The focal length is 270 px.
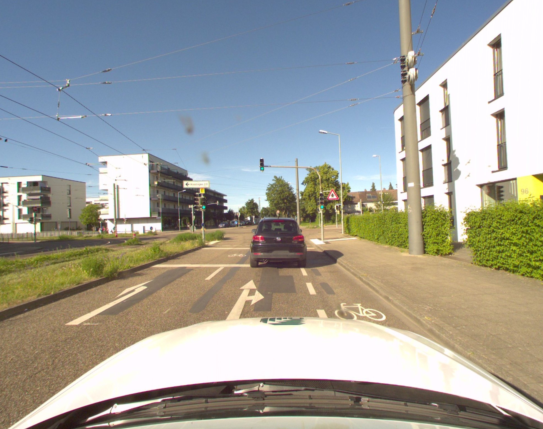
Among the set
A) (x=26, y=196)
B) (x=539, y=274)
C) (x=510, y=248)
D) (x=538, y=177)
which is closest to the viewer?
(x=539, y=274)

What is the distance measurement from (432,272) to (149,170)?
196ft

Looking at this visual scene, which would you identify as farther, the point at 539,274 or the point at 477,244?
the point at 477,244

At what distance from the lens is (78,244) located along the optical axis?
2850 cm

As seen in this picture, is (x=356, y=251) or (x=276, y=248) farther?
(x=356, y=251)

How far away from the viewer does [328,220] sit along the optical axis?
167 ft

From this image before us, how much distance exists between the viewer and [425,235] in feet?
31.2

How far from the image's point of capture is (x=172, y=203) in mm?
67270

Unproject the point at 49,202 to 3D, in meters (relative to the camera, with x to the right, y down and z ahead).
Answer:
(-49.73, -2.62, 61.51)

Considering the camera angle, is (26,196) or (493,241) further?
(26,196)

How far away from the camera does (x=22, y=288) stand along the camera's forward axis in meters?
6.28

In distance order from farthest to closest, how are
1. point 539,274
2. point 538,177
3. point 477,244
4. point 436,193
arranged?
point 436,193 → point 538,177 → point 477,244 → point 539,274

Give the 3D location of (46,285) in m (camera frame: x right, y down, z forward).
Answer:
(-4.66, 1.44, 5.68)

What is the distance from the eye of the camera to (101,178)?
2264 inches

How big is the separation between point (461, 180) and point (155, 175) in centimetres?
5871

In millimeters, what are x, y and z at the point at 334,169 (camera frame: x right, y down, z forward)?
(11710, -8274, 50067)

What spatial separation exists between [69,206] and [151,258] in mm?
72539

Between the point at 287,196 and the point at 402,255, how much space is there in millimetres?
57189

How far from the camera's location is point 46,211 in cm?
6089

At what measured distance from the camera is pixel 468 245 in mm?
7354

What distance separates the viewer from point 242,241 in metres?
19.8

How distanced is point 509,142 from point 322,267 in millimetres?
8571

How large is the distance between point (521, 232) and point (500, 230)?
18.7 inches
